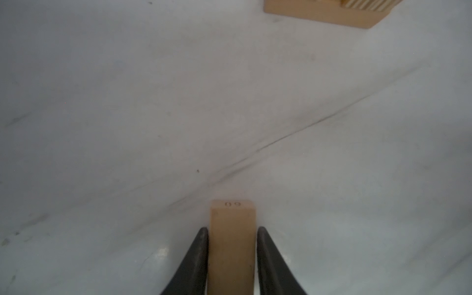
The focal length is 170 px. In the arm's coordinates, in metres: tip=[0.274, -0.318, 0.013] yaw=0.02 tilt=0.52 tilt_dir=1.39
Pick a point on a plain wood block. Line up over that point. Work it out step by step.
Plain wood block: pixel (231, 242)
Where the gripper would land: (232, 239)
Offset right in the image ≈ -0.001 m
Offset up in the image ≈ 0.003 m
Image right, in the arm's axes = (cos(yaw), sin(yaw)) = (cos(0.02), sin(0.02)) = (1.000, 0.020)
Image up, in the arm's axes = (-sin(yaw), cos(yaw)) = (-0.020, 1.000)
Move = offset right × image right + offset up × image up = -0.001 × (1.000, 0.020) + 0.003 × (-0.020, 1.000) = (-0.001, 0.003) m
Target = tip + move = (0.274, -0.318) + (-0.001, 0.003) = (0.273, -0.315) m
Length of the move = √((-0.001)² + 0.003²) = 0.003 m
Lined up already (within 0.02 m)? 0.003 < 0.02, so yes
